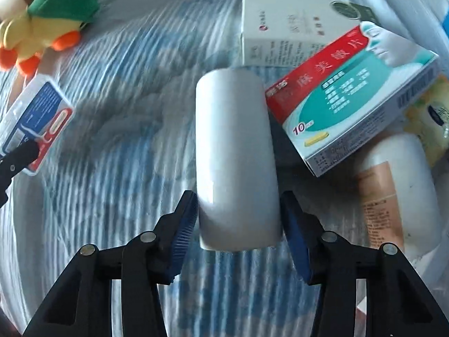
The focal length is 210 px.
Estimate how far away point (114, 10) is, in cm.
23.4
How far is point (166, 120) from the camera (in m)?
0.162
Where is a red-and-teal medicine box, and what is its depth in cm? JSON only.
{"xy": [350, 98], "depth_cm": 10.0}
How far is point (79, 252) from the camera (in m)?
0.058
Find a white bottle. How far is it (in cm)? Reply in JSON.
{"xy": [402, 181], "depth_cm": 9.1}
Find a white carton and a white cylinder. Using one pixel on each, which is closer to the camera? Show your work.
White carton: pixel (288, 29), depth ≈ 14.7 cm
White cylinder: pixel (236, 157), depth ≈ 10.1 cm
Compare the depths: 10.1 < 14.7
Closer: white cylinder
